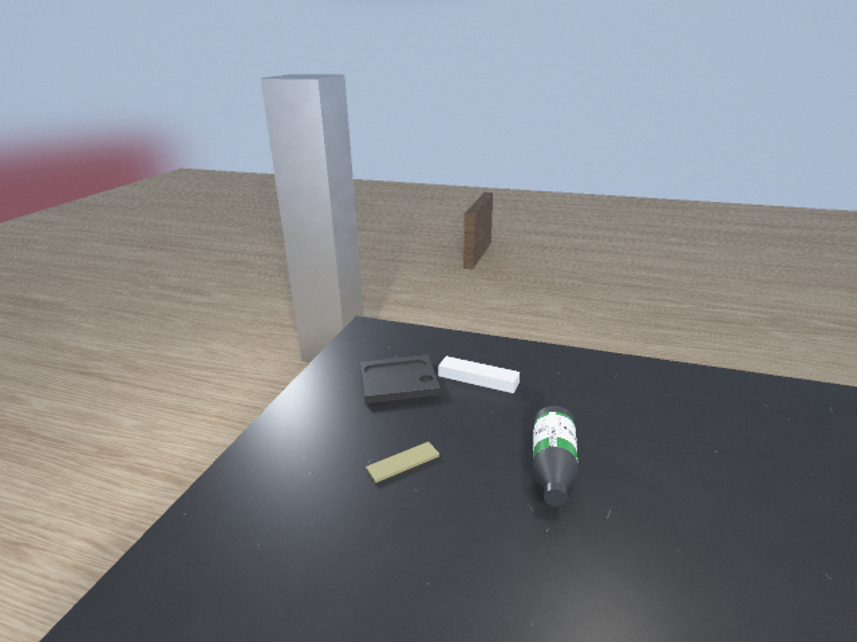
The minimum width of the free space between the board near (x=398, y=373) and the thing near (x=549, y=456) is 18cm.
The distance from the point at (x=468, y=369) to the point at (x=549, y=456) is 29cm.
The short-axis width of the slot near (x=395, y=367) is 3cm.
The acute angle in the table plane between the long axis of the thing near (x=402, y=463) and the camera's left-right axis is 30 deg.
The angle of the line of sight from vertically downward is 62 deg.
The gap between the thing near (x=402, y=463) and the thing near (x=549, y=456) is 14cm.
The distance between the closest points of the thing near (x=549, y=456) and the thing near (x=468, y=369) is 12cm.
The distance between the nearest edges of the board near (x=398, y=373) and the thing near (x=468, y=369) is 1cm.
